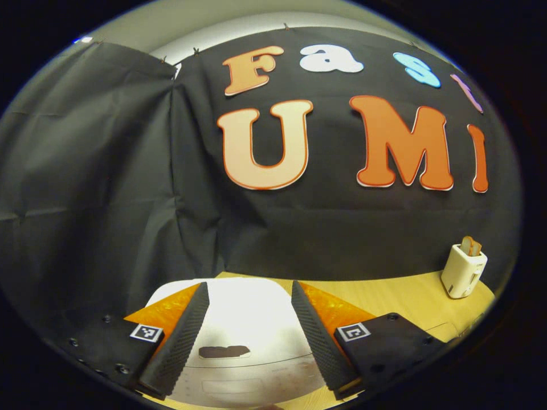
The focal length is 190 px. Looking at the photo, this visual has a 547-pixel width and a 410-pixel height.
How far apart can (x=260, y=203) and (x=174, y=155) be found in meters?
0.351

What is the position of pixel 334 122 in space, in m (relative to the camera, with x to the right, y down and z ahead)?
(0.129, -0.188, 0.321)

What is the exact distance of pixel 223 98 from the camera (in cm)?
41.9

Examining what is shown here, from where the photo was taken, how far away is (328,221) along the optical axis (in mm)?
352

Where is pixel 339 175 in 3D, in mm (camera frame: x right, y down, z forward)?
(128, -63, 332)

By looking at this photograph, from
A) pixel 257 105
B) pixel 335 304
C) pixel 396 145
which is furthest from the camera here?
pixel 257 105

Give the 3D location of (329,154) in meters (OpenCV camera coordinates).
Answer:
(0.111, -0.112, 0.334)

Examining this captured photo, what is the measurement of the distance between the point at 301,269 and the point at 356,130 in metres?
0.351

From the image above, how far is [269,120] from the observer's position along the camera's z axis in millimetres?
372

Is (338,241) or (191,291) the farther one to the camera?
(338,241)

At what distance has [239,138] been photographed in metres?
0.405

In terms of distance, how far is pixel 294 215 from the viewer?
376 millimetres

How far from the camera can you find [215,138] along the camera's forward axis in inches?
17.83

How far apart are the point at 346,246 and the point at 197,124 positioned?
55.5 cm

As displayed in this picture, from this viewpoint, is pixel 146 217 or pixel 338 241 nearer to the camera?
pixel 338 241

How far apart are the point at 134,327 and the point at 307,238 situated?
349mm

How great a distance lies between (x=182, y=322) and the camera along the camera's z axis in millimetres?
74

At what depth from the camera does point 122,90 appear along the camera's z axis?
343 mm

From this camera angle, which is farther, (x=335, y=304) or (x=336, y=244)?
(x=336, y=244)

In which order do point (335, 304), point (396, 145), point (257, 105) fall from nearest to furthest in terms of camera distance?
point (335, 304) < point (396, 145) < point (257, 105)

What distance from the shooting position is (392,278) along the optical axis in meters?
0.322

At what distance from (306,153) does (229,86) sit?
326 mm

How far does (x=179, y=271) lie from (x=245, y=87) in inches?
26.20
